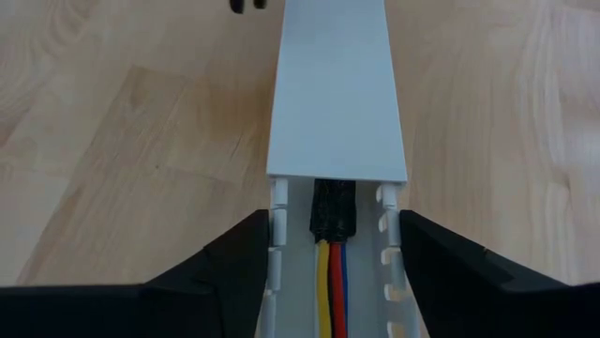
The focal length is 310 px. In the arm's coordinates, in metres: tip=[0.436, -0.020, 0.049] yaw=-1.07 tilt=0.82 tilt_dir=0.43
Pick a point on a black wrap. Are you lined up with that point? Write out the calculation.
Black wrap: pixel (334, 215)
Spot straight below the gripper: (324, 234)
Offset right in the picture: about 0.003 m
Offset up in the picture: about 0.007 m
Picture right, in the arm's axes = (cos(yaw), sin(yaw)) = (cos(-1.07), sin(-1.07)) = (0.480, -0.877)
Picture up, in the arm's axes = (-sin(yaw), cos(yaw)) = (0.877, 0.480)
Move = offset right * picture right + offset up * picture up = 0.003 * (0.480, -0.877) + 0.007 * (0.877, 0.480) = (0.008, 0.001) m
Target = tip + move = (0.436, -0.020) + (0.008, 0.001) = (0.444, -0.019) m
Distance to move = sqrt(0.008^2 + 0.001^2) = 0.008 m
Lined up (within 0.02 m)? 0.008 < 0.02, so yes
